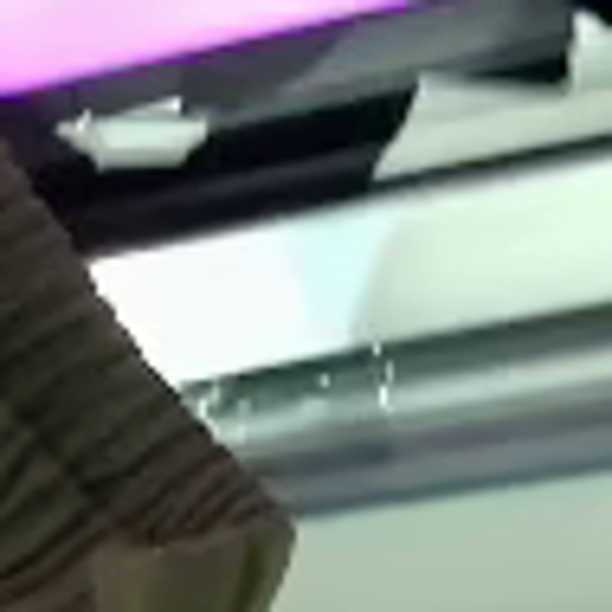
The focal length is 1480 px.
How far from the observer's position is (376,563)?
11.90 inches

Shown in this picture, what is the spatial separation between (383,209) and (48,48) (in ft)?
0.213

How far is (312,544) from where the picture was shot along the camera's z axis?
0.299 metres

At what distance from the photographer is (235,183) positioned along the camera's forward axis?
0.873ft

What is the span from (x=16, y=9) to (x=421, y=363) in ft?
0.322

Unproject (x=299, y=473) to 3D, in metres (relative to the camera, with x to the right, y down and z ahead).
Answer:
(-0.001, 0.033, 0.292)

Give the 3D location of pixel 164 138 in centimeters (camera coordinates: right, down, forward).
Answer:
(-2.5, -2.9, 26.2)

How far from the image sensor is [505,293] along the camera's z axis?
278 millimetres

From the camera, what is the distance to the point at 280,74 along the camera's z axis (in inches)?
10.16

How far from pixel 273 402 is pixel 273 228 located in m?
0.035

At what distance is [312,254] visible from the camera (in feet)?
0.897

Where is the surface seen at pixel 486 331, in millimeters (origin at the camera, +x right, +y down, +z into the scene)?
(33, 5, 282)

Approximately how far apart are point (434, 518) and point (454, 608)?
0.023 meters

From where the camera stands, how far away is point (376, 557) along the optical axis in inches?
11.87

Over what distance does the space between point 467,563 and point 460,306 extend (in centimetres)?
5.7

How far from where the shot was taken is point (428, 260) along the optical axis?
0.904 feet

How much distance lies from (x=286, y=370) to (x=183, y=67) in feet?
0.200

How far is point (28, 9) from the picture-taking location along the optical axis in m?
0.250
